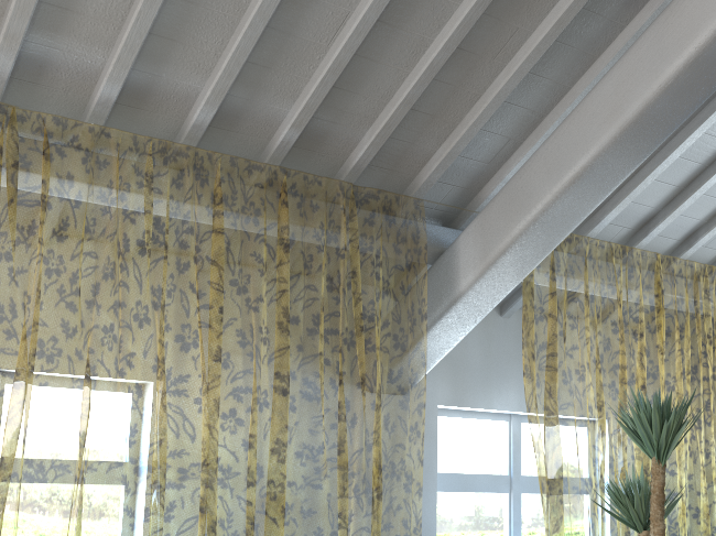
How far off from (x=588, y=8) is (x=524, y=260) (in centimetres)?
128

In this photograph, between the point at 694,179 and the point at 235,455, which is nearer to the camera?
the point at 694,179

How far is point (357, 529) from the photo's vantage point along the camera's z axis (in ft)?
31.1

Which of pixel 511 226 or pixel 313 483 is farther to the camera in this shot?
pixel 313 483

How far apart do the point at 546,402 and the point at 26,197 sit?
9.34 m

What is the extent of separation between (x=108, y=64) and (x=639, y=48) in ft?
7.43

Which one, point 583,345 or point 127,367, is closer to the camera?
point 127,367

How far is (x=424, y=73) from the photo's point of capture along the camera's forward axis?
4472mm

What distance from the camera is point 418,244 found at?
10.7m

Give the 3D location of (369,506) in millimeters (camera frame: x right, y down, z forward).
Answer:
(117, 2373, 9657)

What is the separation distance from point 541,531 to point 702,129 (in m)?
2.88

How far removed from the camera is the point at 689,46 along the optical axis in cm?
399

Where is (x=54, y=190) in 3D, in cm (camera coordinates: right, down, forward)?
(-287, -73, 949)

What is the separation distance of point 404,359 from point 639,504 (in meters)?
6.35

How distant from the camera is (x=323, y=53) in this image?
434cm

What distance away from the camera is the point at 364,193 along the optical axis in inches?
422

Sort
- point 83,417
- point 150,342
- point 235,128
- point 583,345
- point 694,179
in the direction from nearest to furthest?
point 235,128 < point 694,179 < point 150,342 < point 583,345 < point 83,417

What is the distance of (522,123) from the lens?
499 centimetres

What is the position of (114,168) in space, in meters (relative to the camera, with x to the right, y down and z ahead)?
(-2.24, -0.91, 9.16)

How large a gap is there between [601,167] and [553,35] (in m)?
0.64

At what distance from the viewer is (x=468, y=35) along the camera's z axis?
14.5ft

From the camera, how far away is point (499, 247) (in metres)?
4.86

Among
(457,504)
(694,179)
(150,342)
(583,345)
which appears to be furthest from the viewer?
(583,345)
